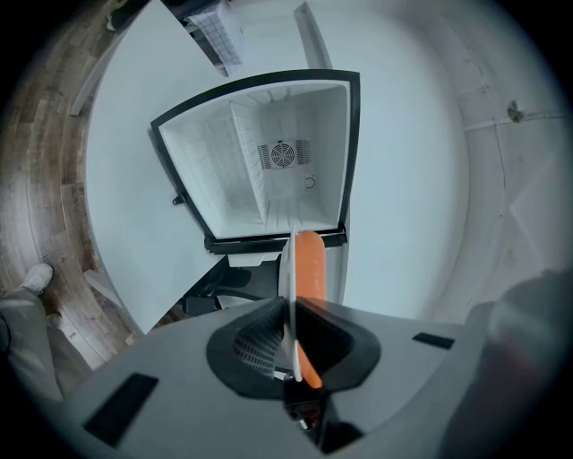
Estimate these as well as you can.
Need the closer of the spot at pixel <209, 183> and the spot at pixel <313, 169> to the camera.
(A) the spot at pixel <313, 169> (B) the spot at pixel <209, 183>
B
How far into the scene is the spot at pixel <270, 177>, counting from the camera?
(A) 269 mm (B) 505 mm (C) 143 mm
B
Next, the distance between the spot at pixel <203, 174> and the spot at pixel <209, 183>.
(A) 38 mm (B) 23 mm
A
